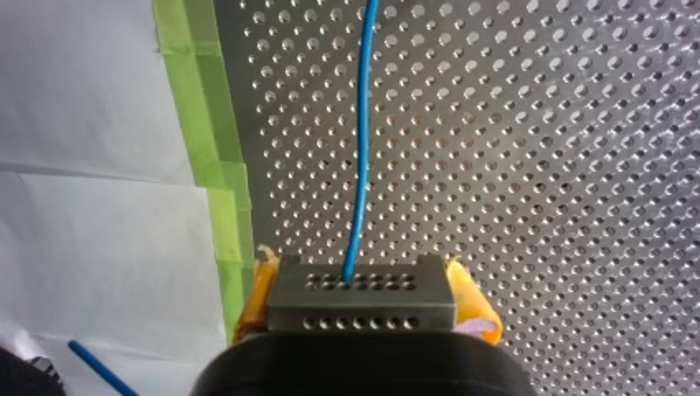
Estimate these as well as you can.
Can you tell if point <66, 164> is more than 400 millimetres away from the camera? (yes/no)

yes

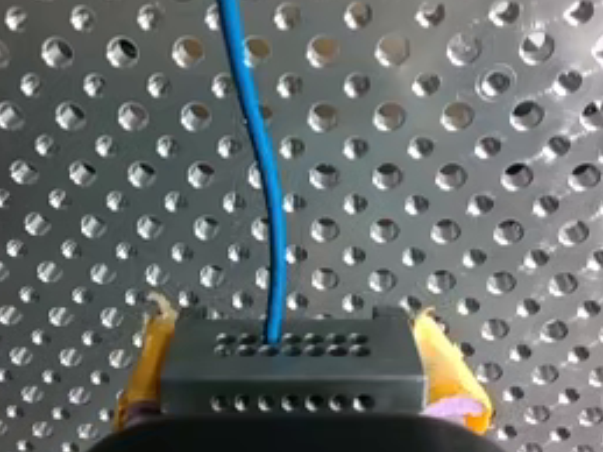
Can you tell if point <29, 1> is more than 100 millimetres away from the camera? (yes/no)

yes

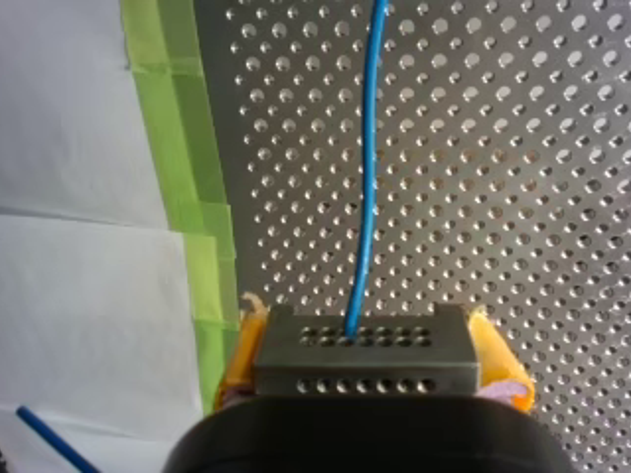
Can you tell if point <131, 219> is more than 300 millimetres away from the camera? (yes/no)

yes

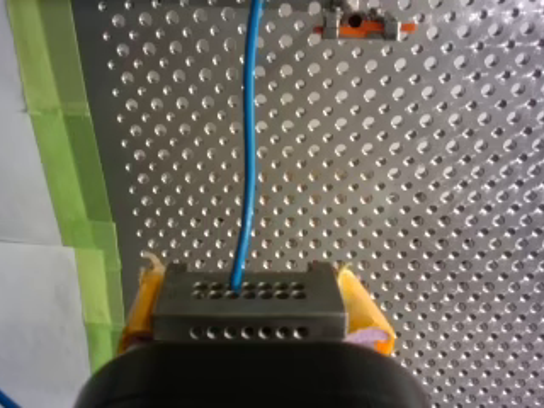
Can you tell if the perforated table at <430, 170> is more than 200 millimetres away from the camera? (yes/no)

yes

